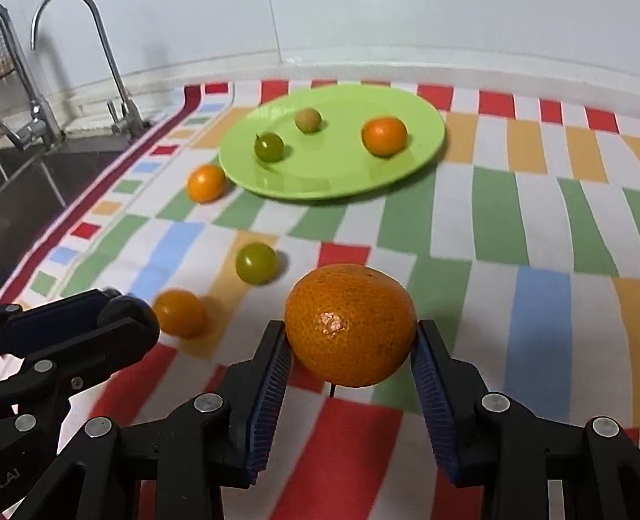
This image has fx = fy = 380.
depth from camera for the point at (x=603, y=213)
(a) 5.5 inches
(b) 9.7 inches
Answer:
(b)
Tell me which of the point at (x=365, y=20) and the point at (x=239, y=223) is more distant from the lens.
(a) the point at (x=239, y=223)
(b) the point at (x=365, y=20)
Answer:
(b)
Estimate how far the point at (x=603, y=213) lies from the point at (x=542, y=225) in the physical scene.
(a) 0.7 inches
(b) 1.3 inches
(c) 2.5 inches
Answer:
(c)
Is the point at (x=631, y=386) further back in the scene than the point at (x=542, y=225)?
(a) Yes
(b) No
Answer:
(b)
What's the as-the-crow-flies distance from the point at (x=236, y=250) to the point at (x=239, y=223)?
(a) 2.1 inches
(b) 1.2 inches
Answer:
(b)
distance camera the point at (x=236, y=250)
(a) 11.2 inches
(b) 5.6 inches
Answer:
(a)
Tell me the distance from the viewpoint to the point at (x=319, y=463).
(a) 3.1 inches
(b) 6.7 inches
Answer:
(b)
